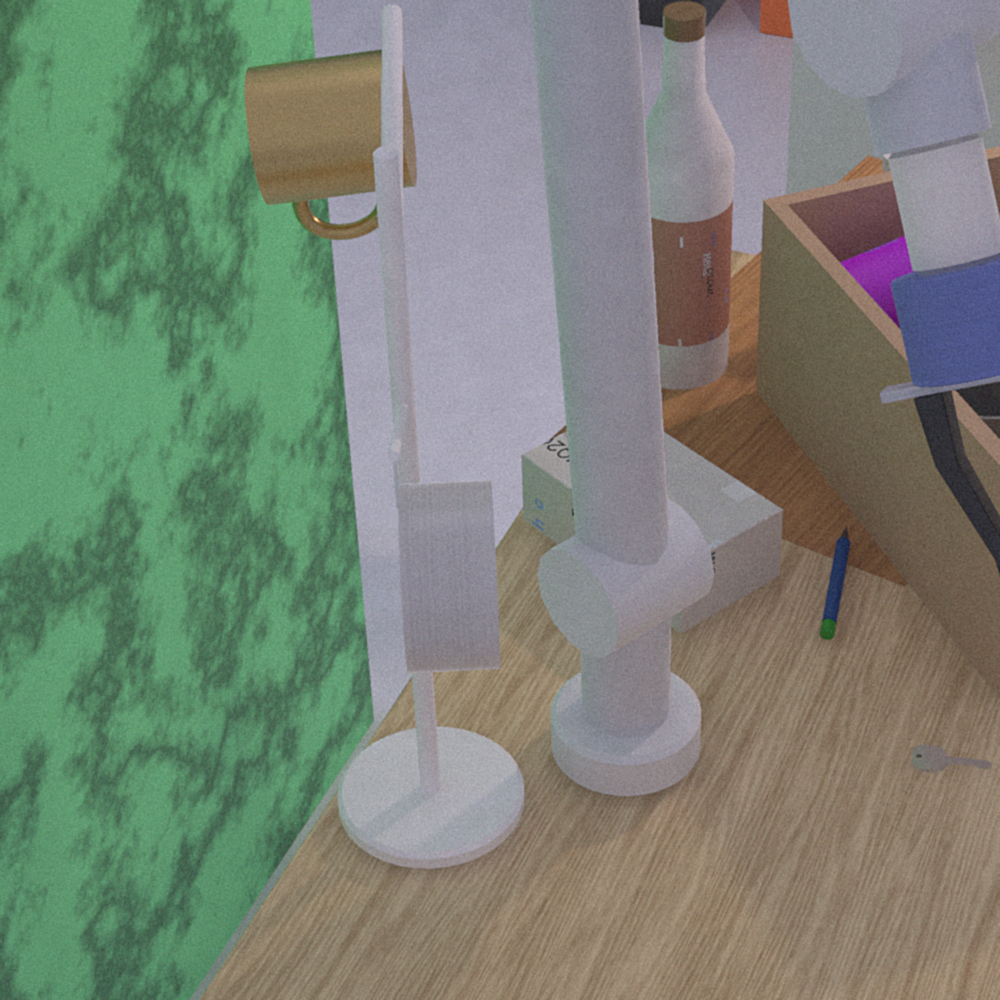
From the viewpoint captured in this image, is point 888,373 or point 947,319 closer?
point 947,319

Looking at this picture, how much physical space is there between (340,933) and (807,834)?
294 millimetres

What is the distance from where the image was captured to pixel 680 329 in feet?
6.066

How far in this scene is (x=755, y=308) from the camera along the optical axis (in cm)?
196.8

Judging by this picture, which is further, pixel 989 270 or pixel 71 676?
pixel 71 676

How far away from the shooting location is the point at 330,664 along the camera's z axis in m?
2.439

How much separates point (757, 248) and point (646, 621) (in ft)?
6.223

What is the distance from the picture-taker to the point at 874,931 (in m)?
1.445

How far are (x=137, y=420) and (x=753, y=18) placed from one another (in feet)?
6.915

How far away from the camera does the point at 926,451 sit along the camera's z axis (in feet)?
5.292

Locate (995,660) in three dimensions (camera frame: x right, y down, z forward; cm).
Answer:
(32.2, 10.4, 159.0)

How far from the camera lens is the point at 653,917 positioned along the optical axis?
57.44 inches

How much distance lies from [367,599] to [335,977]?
1.325 meters

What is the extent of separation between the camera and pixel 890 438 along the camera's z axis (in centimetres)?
166.2

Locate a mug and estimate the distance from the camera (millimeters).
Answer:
(321, 134), 1404 millimeters

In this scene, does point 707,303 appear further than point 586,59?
Yes

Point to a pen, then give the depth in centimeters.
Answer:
(835, 586), 167.7 centimeters

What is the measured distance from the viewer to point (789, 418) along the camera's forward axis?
1.827 meters

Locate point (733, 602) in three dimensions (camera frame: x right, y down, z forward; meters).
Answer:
(0.161, 0.070, 1.681)
